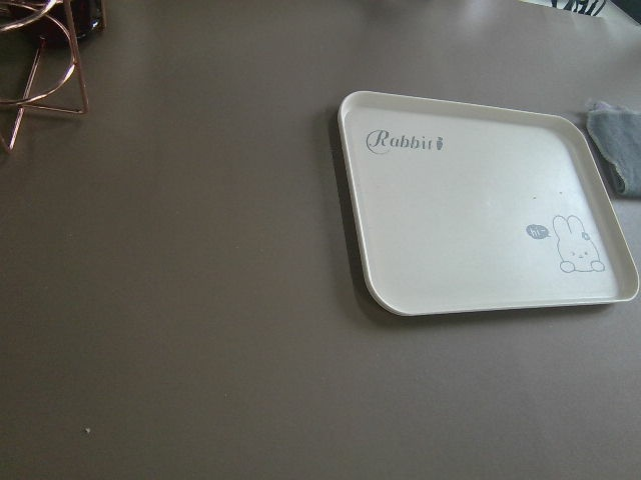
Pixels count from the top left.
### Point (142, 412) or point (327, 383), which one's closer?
point (142, 412)

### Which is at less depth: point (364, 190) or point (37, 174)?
point (37, 174)

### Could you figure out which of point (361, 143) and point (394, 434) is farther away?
point (361, 143)

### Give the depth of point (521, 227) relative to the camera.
46.3 centimeters

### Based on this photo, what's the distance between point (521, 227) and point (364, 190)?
17.0 centimeters

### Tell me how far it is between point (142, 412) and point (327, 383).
12.6 centimeters

